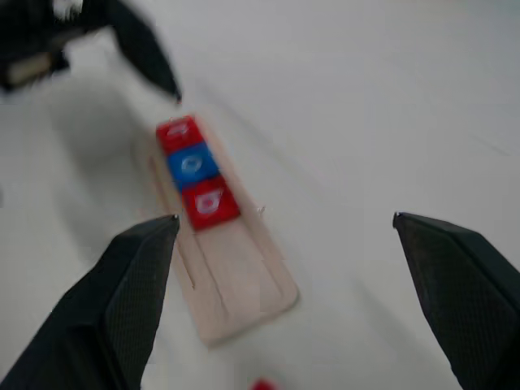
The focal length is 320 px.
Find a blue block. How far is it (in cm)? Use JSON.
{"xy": [192, 166], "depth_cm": 23.0}
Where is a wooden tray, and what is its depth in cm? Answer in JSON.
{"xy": [236, 280], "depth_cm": 19.7}
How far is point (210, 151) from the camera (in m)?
0.237
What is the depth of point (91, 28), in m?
0.181
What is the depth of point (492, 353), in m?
0.062
